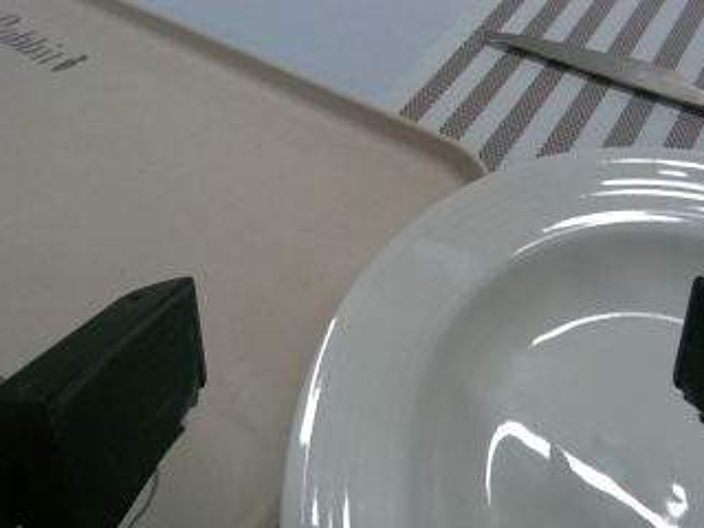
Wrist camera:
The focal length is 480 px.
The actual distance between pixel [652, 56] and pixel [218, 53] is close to 22.6 centimetres.
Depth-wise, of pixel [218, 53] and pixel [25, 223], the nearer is pixel [25, 223].
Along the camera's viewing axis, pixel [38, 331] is 18.8 centimetres out.
